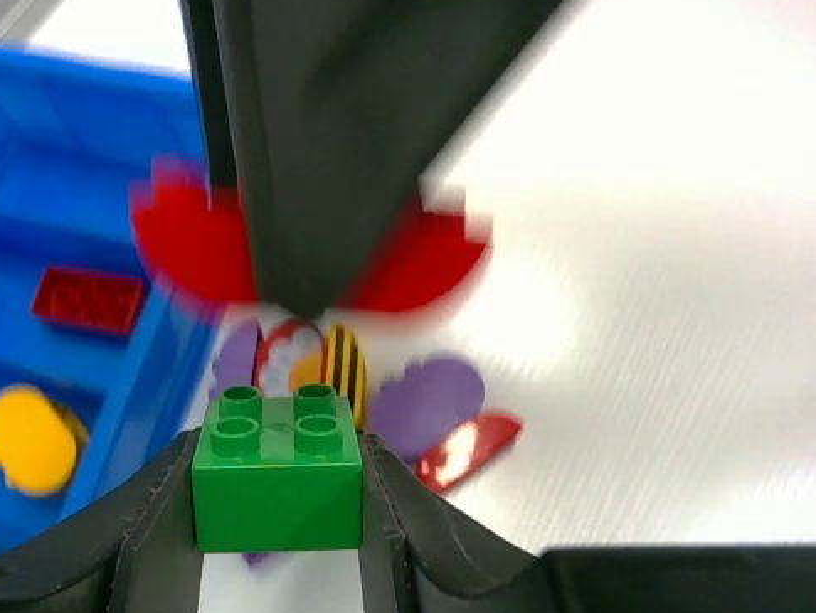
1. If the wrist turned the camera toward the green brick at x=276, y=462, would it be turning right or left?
left
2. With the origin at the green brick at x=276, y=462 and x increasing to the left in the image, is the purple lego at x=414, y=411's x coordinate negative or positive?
negative
